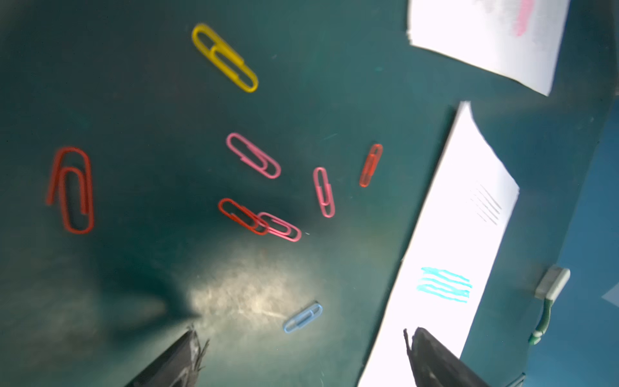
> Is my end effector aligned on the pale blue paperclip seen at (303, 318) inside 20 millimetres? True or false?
False.
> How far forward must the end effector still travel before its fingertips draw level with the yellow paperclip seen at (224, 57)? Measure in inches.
2 inches.
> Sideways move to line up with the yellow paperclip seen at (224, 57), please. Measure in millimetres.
35 millimetres to the left.
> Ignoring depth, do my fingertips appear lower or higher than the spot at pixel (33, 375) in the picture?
Higher.
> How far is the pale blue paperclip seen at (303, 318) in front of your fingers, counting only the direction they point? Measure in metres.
0.04 metres.
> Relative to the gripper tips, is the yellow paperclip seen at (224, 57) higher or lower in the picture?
Higher.
